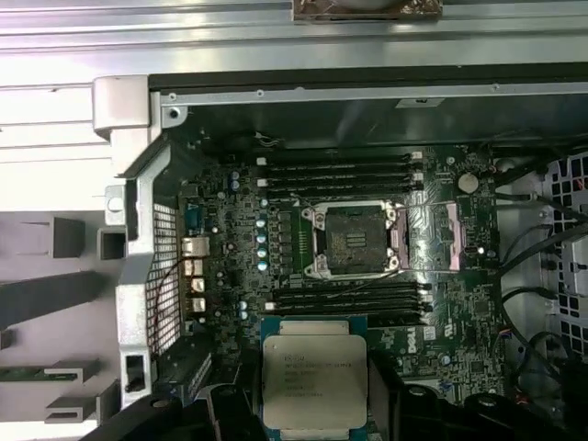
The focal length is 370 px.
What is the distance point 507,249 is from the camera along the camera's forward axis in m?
0.374

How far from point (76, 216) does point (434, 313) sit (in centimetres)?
37.1

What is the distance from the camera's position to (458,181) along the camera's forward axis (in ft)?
1.178

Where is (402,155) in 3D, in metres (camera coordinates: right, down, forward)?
(0.109, -0.069, 0.358)

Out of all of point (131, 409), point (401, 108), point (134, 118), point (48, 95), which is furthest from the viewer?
point (48, 95)

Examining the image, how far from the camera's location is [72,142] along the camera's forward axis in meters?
0.373

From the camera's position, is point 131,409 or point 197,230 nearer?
point 131,409

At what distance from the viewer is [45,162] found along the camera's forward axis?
37.1 centimetres

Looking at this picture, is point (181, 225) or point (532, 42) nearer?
point (181, 225)

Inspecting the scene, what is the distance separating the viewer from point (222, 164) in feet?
1.179

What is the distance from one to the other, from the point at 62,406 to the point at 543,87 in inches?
18.22

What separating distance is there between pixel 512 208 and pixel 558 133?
0.275 ft

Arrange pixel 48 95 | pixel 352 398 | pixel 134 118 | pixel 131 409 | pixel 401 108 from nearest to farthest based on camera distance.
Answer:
pixel 131 409 < pixel 352 398 < pixel 134 118 < pixel 401 108 < pixel 48 95

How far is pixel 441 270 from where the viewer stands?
1.180ft

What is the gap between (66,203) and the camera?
0.370 metres

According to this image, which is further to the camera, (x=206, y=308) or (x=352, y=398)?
(x=206, y=308)

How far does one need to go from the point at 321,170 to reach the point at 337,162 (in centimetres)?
1.8

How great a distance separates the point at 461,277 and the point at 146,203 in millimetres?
300

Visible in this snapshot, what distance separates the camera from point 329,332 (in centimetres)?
15.5

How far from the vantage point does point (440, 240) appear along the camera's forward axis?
0.360m

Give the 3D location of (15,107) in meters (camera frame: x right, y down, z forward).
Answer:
(-0.287, -0.122, 0.373)

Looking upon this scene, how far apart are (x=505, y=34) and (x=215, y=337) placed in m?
0.442

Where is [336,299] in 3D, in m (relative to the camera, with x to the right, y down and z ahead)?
(0.043, 0.071, 0.354)
